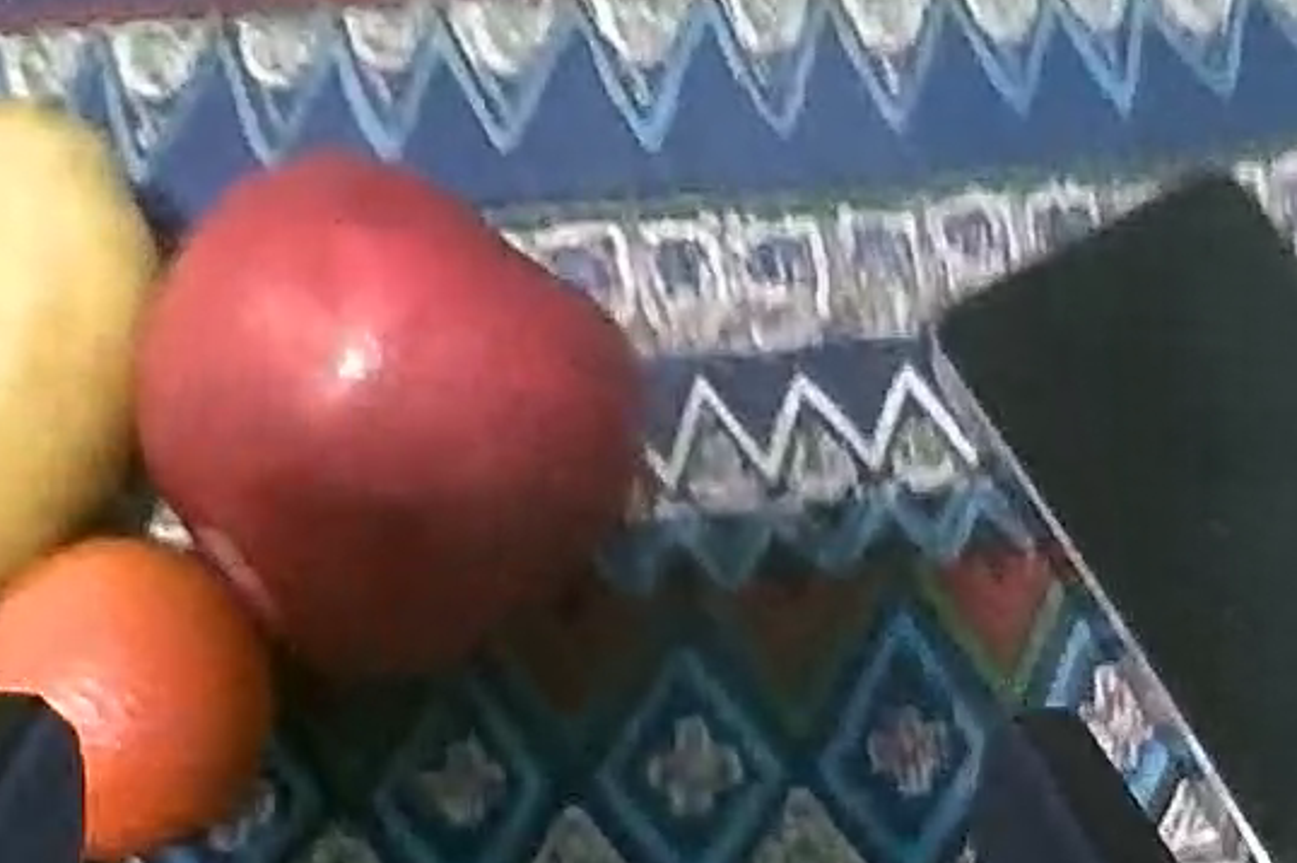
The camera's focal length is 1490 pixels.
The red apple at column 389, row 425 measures 0.07 metres across.
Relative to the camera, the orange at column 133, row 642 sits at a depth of 0.20 metres.
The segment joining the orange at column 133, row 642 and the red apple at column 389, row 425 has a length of 0.05 metres.
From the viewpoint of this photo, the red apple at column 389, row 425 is 0.19 metres away.
